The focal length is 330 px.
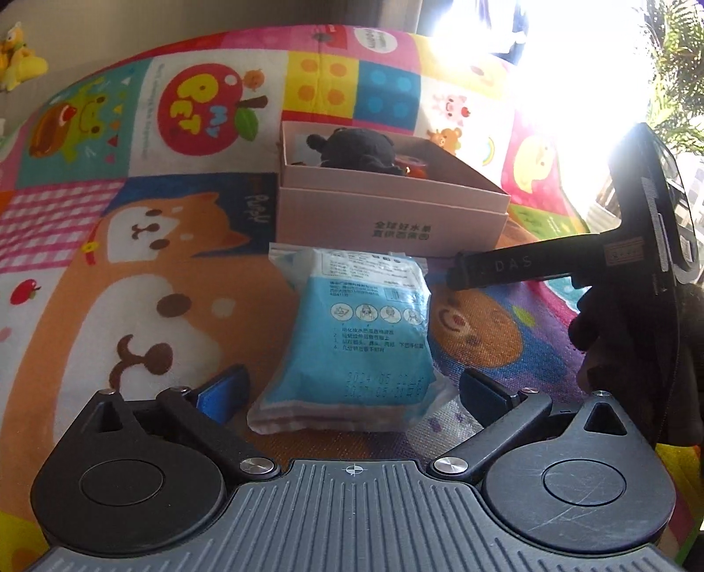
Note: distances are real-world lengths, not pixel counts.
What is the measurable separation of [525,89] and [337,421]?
66.1cm

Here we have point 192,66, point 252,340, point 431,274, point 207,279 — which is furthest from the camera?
point 192,66

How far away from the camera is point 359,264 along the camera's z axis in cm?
16.2

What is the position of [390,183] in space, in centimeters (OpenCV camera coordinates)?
(2.7, -7.7, 22.5)

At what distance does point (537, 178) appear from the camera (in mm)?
564

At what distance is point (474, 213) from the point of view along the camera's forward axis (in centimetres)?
25.4

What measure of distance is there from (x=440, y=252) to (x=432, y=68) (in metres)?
0.36

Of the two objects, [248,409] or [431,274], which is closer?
[248,409]

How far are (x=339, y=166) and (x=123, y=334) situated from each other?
0.756ft

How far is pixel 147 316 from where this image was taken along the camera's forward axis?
6.79 inches

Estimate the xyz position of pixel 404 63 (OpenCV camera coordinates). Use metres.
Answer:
(0.078, -0.345, 0.408)

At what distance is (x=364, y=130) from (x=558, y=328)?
0.27 metres

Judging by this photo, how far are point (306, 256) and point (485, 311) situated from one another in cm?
14.7

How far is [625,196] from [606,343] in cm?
8.3

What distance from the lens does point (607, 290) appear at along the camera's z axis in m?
0.14

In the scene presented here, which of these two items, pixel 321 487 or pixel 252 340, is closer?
pixel 321 487

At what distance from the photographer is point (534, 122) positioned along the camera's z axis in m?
0.51

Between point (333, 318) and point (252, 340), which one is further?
point (252, 340)

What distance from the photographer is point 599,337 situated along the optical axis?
15.3 cm

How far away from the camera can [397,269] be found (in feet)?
0.55

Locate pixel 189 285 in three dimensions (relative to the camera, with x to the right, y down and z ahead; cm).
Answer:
(-10.9, -0.4, 20.1)

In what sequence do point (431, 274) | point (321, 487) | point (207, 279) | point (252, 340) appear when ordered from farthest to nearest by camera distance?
point (431, 274) → point (207, 279) → point (252, 340) → point (321, 487)

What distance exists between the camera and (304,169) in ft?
0.69
